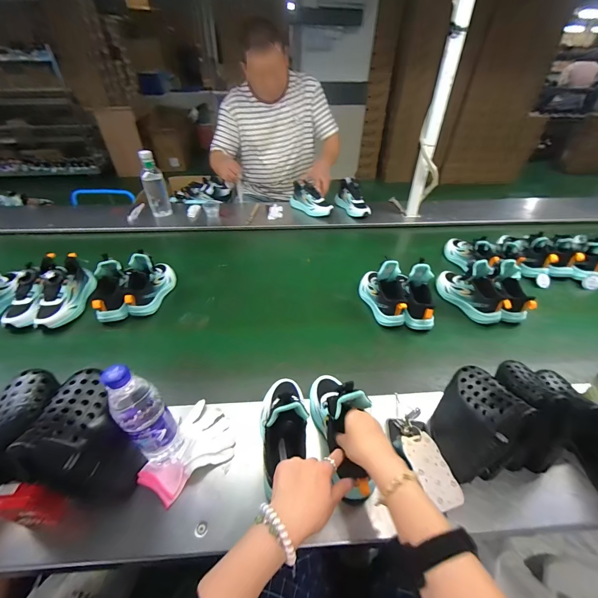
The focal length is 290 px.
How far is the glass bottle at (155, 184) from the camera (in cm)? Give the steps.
Endpoints: (145, 150), (162, 217)
Real size ≈ 27.4 cm
Size in the image = √((162 − 145)² + (217 − 150)²) = 69 px
Distance = focal length × real size ÷ size in the image = 290 × 27.4 ÷ 69 = 115.2 cm
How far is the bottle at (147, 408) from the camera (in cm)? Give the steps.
Endpoints: (110, 365), (167, 459)
Real size ≈ 16.4 cm
Size in the image = √((167 − 110)² + (459 − 365)²) = 110 px
Distance = focal length × real size ÷ size in the image = 290 × 16.4 ÷ 110 = 43.2 cm
